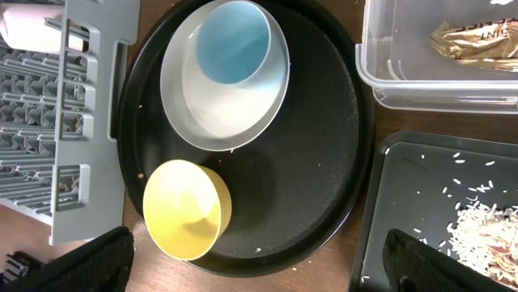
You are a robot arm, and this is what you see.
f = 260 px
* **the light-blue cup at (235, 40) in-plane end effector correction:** left by 2.4 cm, up by 5.6 cm
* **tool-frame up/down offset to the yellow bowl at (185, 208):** down by 16.0 cm
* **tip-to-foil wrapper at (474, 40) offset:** right by 18.2 cm, up by 6.0 cm, forward by 16.5 cm
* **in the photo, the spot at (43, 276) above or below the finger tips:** below
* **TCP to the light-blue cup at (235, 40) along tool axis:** 22.0 cm
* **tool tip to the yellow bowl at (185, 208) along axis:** 22.2 cm
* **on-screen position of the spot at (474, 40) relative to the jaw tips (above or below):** above
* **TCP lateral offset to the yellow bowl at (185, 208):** left by 10.0 cm
